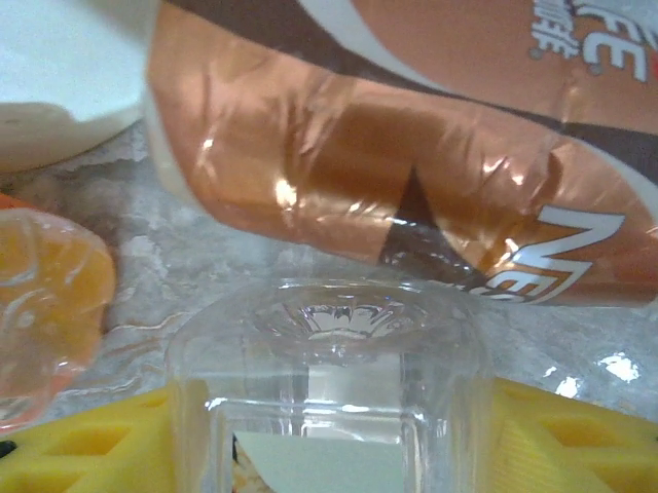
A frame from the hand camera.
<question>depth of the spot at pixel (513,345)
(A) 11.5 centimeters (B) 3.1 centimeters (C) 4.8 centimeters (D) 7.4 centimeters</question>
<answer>A</answer>
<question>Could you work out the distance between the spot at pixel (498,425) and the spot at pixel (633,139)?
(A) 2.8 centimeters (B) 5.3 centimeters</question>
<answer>B</answer>
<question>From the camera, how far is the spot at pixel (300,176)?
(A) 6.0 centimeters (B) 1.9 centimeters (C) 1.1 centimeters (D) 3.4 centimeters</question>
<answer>A</answer>
